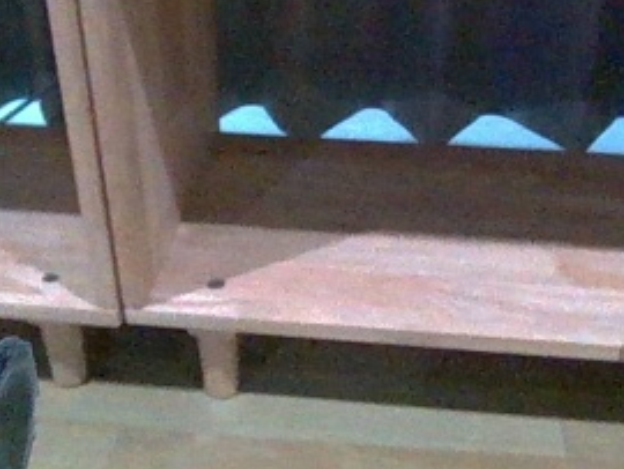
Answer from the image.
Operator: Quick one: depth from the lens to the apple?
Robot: Apple not found.
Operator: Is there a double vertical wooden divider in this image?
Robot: Yes.
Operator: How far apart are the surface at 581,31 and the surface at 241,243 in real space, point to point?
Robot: 38.9 centimetres.
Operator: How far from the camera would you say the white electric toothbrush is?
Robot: Not visible.
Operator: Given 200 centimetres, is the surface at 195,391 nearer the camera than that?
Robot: Yes.
